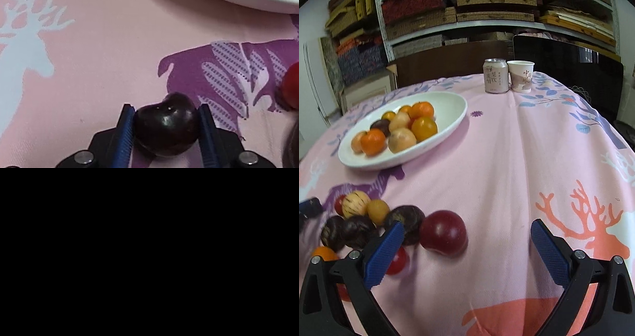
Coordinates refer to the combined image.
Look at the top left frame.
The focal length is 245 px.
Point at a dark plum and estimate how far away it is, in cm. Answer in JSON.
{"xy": [165, 129], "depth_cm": 10.7}
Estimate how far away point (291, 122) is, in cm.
13.4
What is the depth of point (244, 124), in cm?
13.4
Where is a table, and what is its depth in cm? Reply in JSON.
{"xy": [96, 37], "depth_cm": 17.2}
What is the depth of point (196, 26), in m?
0.181
